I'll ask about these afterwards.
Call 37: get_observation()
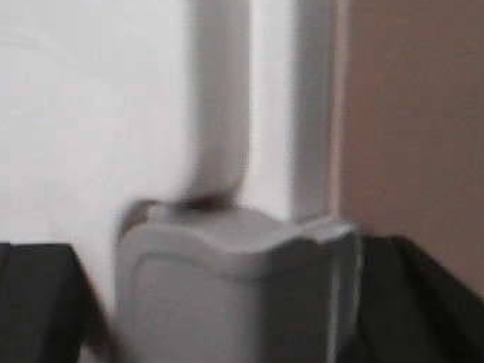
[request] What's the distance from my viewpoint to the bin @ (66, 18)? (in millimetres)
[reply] The estimated depth of the bin @ (66, 18) from the camera is 105 millimeters.
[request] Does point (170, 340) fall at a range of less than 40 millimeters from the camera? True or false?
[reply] False
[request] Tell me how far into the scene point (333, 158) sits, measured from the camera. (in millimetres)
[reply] From where the picture was taken, point (333, 158) is about 96 millimeters away.
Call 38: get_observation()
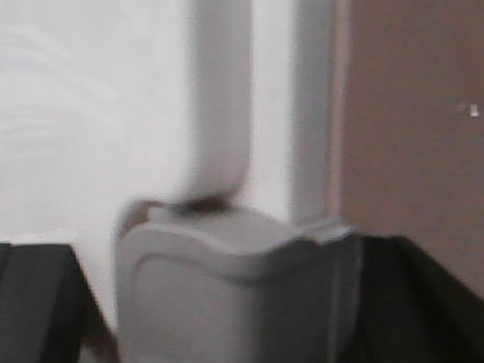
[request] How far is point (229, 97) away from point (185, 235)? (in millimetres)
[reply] In the real scene, point (229, 97) and point (185, 235) are separated by 17 millimeters, point to point.
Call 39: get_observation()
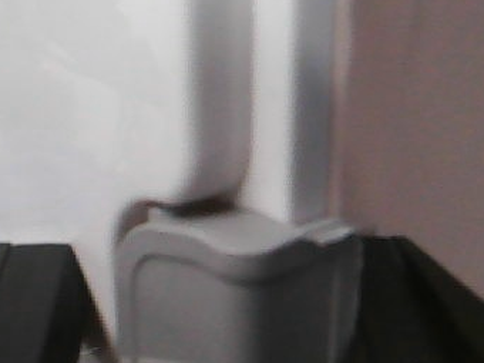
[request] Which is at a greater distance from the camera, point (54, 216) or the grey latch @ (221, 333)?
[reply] Comparing how far point (54, 216) and the grey latch @ (221, 333) are from the camera, the farther is point (54, 216).
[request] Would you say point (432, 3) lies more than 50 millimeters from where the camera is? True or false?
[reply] True
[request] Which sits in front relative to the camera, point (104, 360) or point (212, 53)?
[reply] For point (104, 360) versus point (212, 53), closer to the camera is point (212, 53).
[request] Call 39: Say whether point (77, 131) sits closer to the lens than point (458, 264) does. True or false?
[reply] True
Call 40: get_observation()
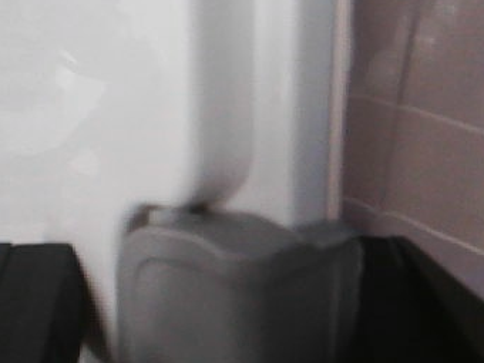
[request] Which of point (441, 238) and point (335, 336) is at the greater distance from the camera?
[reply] Of point (441, 238) and point (335, 336), the more remote from the camera is point (441, 238).
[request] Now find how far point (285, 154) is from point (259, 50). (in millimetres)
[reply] The straight-line distance between point (259, 50) and point (285, 154) is 14 millimeters.
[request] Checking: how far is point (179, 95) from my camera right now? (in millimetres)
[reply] Point (179, 95) lies at roughly 90 millimeters from the camera.
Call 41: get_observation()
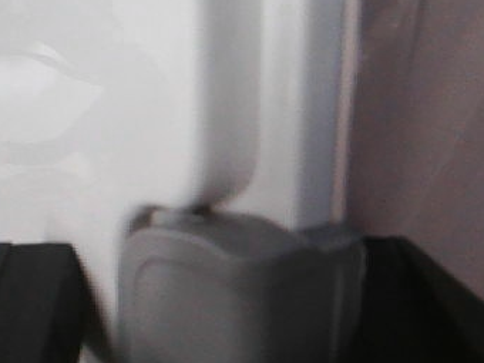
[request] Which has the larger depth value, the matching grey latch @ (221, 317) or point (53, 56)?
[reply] Checking the matching grey latch @ (221, 317) against point (53, 56), the farther from the camera turns out to be point (53, 56).
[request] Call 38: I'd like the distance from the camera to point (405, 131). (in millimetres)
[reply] In camera coordinates, point (405, 131) has a depth of 97 millimeters.
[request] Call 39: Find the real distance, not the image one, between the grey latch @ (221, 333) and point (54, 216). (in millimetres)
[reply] The estimated distance from point (54, 216) to the grey latch @ (221, 333) is 45 millimeters.
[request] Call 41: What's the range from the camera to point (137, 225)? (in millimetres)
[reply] Judging by eye, point (137, 225) is 104 millimeters from the camera.
